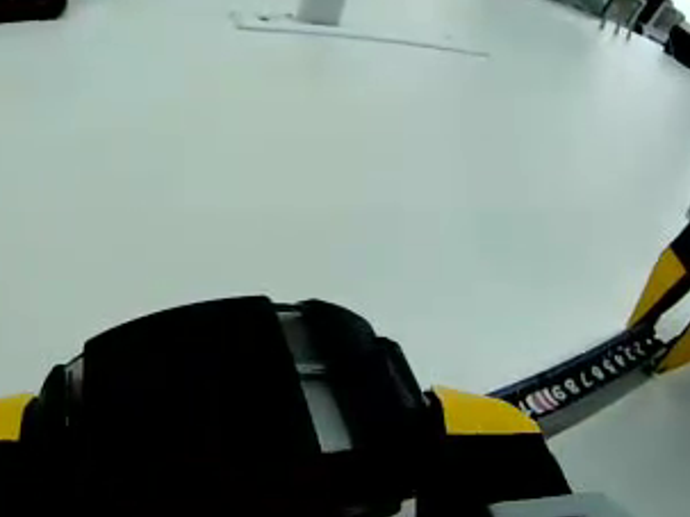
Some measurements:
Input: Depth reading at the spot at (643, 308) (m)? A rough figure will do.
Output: Approx. 0.23 m.
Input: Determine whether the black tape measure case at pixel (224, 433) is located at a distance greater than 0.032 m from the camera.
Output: Yes.
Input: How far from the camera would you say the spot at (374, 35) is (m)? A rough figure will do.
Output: Approx. 0.48 m.
